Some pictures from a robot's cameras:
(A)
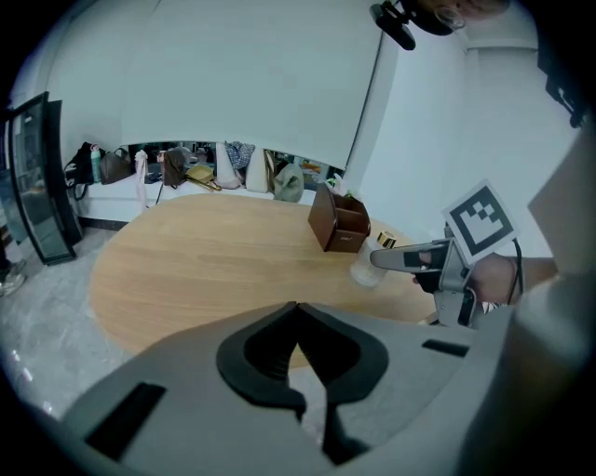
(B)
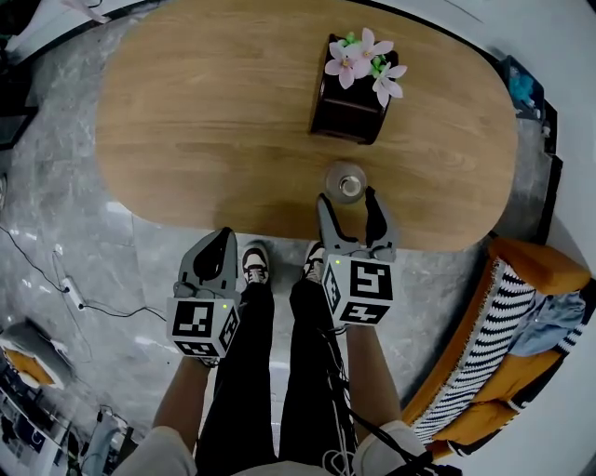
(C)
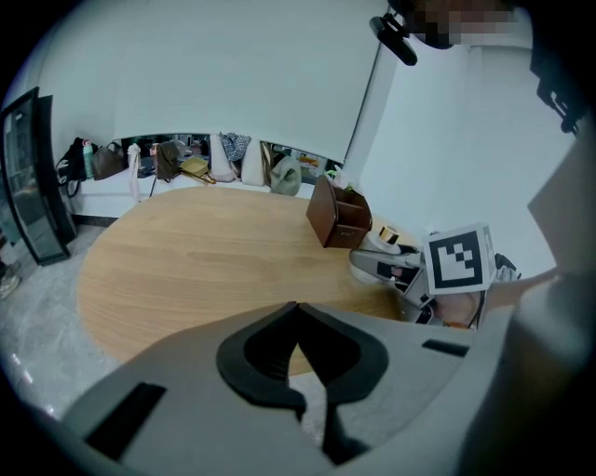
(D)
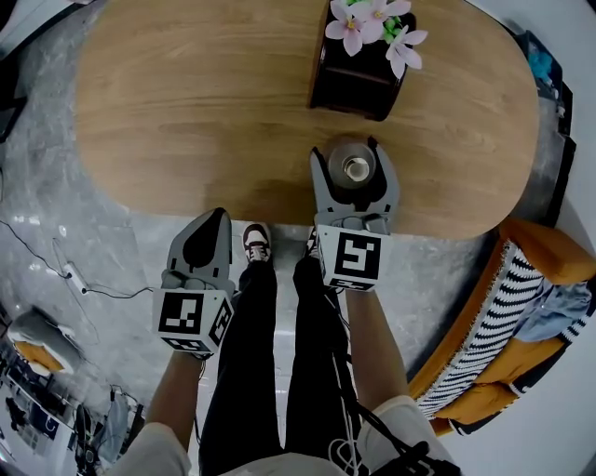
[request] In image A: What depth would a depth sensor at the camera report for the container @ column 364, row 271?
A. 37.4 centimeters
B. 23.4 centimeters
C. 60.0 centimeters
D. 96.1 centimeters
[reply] B. 23.4 centimeters
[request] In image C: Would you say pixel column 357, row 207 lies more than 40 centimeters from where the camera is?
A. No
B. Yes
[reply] A. No
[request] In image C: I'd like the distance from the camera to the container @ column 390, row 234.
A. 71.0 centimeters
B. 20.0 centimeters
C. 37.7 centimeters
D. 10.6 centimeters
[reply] B. 20.0 centimeters
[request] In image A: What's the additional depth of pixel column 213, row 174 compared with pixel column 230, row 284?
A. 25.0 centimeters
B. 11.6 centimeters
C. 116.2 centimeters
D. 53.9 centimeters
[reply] D. 53.9 centimeters
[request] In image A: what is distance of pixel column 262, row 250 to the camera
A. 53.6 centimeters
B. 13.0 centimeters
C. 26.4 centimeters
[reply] C. 26.4 centimeters
